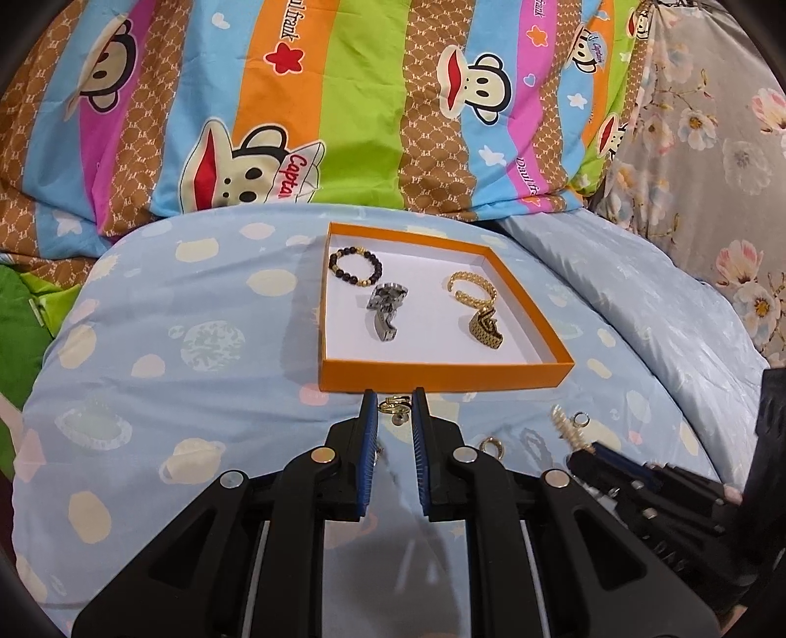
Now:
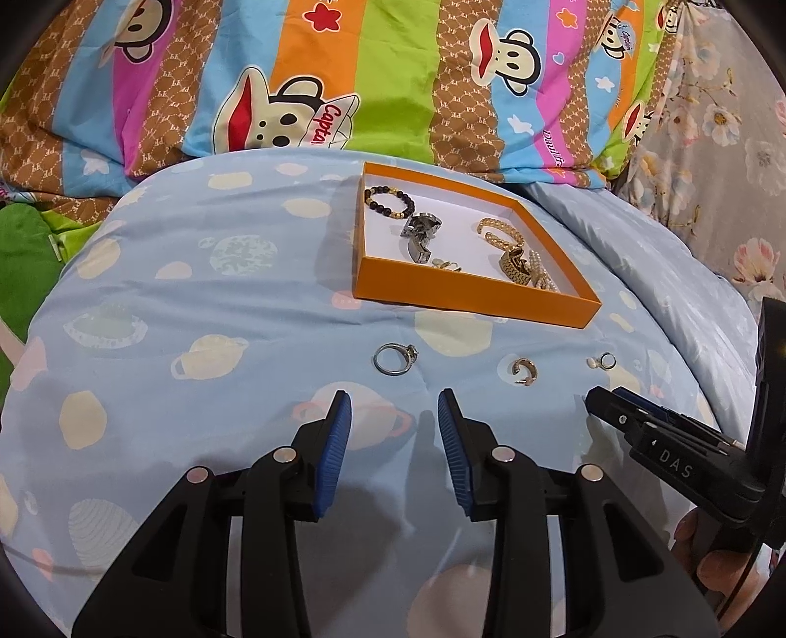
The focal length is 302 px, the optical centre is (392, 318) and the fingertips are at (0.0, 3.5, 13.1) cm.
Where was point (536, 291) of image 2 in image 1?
[505, 366]
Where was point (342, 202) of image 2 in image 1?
[308, 271]
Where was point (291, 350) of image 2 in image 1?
[264, 452]
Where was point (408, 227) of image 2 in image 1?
[375, 298]
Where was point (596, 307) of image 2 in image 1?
[569, 367]
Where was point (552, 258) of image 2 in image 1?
[525, 311]
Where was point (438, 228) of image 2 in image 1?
[405, 297]
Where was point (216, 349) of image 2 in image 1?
[197, 453]
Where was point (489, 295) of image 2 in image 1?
[454, 378]
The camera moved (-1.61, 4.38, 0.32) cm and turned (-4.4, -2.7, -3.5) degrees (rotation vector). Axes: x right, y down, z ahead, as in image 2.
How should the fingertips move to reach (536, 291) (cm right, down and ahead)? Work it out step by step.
Same point in image 1: (505, 366)
Lens distortion: too large to triangulate
Estimated depth ≈ 19.9 cm
Right of the camera ≈ 10.3 cm
Down from the camera ≈ -2.0 cm
From the fingertips = (right, down, depth) − fingertips = (10.3, -2.0, 19.9) − (0.0, 3.5, 13.1) = (10.3, -5.5, 6.8) cm
Is that point where the fingertips would close? no
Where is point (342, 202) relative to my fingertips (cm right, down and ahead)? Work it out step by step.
Same point in image 1: (308, 271)
Lens distortion: too large to triangulate
Estimated depth ≈ 28.4 cm
Right of the camera ≈ -5.0 cm
Down from the camera ≈ -11.6 cm
From the fingertips = (right, down, depth) − fingertips = (-5.0, -11.6, 28.4) − (0.0, 3.5, 13.1) = (-5.0, -15.1, 15.3) cm
Is that point where the fingertips would close? no
